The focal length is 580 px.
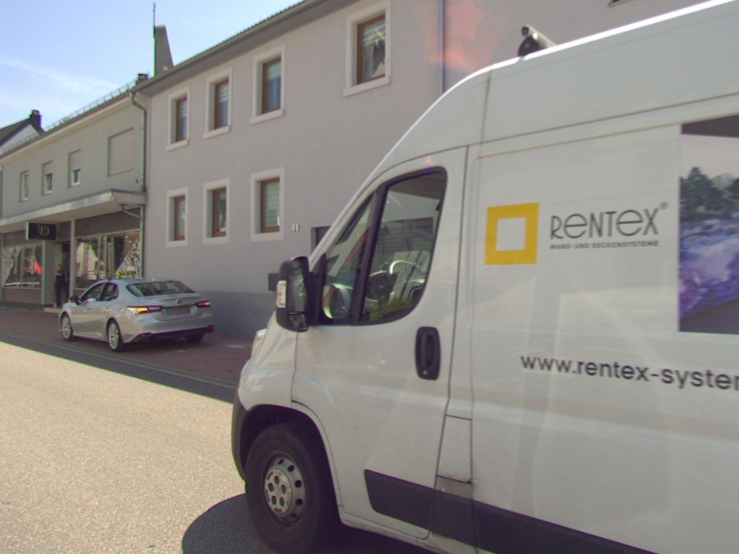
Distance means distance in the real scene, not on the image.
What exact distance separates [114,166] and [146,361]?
10711mm

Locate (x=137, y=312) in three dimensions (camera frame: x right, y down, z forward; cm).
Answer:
(-442, 65, 1139)

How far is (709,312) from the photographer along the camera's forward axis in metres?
1.73

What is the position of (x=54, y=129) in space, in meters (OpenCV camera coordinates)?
(-12.41, -5.68, 23.46)

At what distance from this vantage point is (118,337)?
11597 millimetres

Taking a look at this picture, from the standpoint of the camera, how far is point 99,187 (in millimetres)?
20021

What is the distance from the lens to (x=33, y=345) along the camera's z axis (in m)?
13.6

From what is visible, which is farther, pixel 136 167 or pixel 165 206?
pixel 136 167

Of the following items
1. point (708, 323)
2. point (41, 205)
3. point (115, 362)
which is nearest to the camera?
point (708, 323)

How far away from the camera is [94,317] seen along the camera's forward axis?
1245 cm

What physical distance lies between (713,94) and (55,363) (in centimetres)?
1133

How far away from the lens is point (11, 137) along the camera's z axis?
133ft

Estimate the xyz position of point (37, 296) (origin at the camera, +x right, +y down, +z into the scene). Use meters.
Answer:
(-13.37, 0.74, 24.24)

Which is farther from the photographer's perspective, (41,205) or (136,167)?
(41,205)

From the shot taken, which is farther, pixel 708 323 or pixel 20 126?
pixel 20 126

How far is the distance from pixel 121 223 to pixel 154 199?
2330 mm

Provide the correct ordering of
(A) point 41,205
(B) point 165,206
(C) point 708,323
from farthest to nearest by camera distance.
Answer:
(A) point 41,205 > (B) point 165,206 > (C) point 708,323

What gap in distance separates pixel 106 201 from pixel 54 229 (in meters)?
7.21

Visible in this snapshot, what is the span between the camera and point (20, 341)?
1481cm

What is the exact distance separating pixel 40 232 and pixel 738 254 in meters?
24.7

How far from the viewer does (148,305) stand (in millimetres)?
11353

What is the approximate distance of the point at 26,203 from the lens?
2545cm

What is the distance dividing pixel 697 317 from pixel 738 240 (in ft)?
0.85
